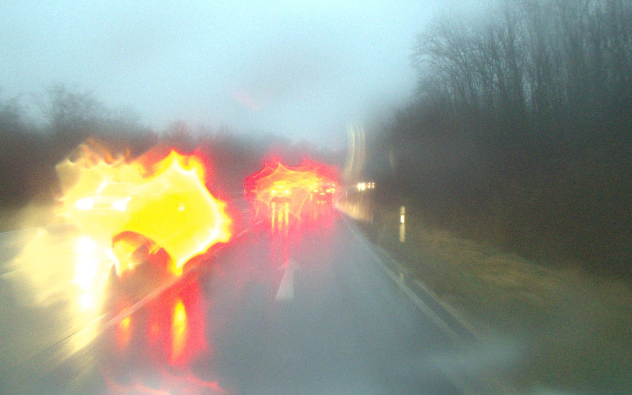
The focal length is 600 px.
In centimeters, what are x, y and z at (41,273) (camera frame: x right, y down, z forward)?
(-476, 126, 1046)

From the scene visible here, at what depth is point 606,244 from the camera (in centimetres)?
1434

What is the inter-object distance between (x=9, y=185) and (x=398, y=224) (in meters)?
23.7

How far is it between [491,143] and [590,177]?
12652mm

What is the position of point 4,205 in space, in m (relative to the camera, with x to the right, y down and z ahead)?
(-15.37, 0.36, 29.72)

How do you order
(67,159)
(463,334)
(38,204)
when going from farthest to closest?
(67,159)
(38,204)
(463,334)

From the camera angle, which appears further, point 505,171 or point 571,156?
point 505,171

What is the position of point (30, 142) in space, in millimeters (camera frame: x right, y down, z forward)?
(-20148, -3672, 42436)

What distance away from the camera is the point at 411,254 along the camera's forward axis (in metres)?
13.8

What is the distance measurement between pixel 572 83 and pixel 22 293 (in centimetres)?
4049

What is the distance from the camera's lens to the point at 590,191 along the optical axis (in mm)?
15989

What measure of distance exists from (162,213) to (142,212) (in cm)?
36

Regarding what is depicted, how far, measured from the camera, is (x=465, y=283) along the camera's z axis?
955 centimetres

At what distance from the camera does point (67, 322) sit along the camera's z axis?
683cm

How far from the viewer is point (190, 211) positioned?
11537 mm

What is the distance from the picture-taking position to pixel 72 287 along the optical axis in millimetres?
9351

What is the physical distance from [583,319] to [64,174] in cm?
3774

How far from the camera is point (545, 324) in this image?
6.70m

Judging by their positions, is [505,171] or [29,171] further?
[29,171]

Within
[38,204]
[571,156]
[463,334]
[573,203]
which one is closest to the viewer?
[463,334]

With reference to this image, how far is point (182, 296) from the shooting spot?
36.9ft

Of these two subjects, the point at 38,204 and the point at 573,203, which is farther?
the point at 38,204

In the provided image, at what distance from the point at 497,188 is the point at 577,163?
6.37 metres
